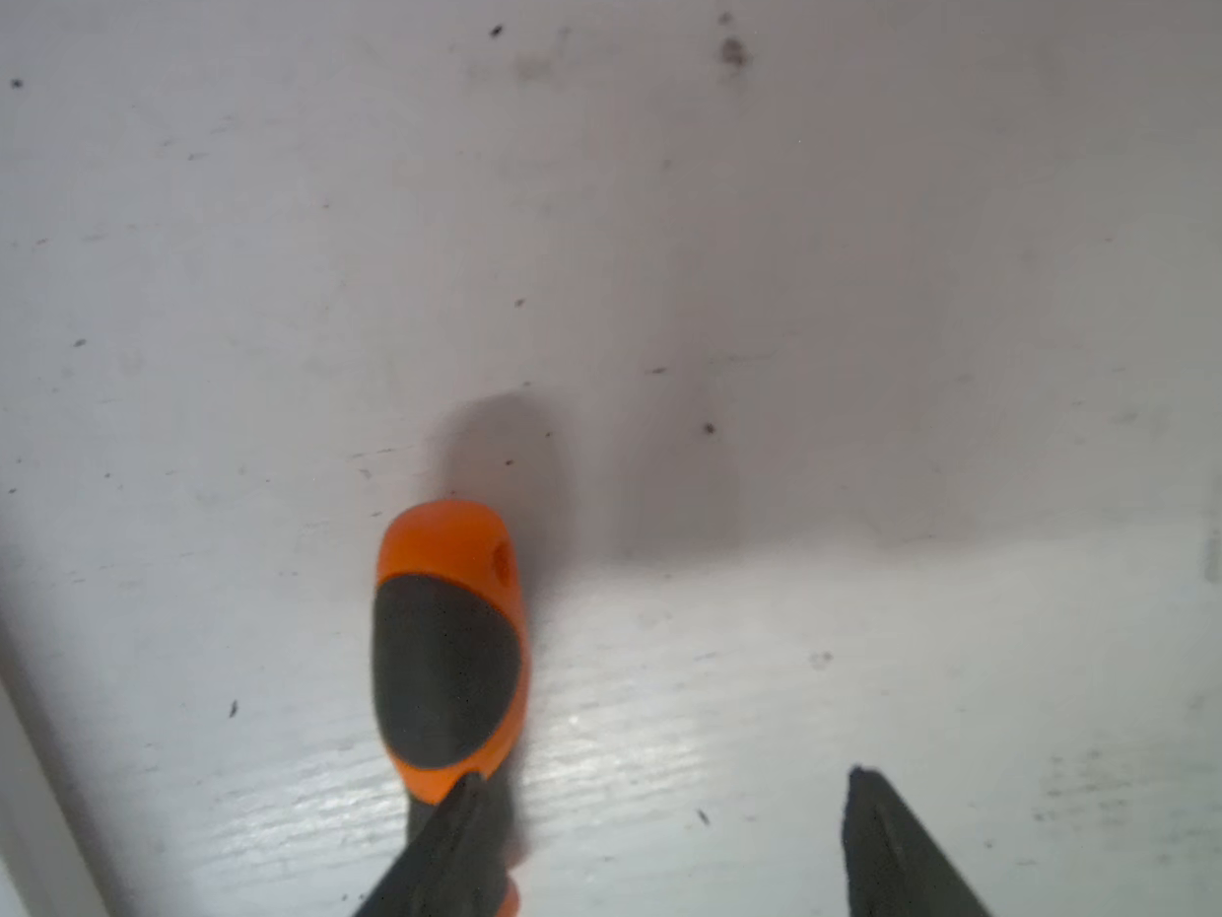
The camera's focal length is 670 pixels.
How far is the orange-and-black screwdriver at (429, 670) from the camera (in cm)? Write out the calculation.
Physical size ≈ 2.4 cm
Opposite edges: (374, 672), (529, 667)
Size in the image = √((529 − 374)² + (672 − 667)²) = 155 px
Distance = focal length × physical size / size in the image = 670 × 2.4 / 155 = 10.4 cm
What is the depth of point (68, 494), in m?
0.119
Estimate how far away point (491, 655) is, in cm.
10.7
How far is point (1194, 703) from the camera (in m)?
0.141
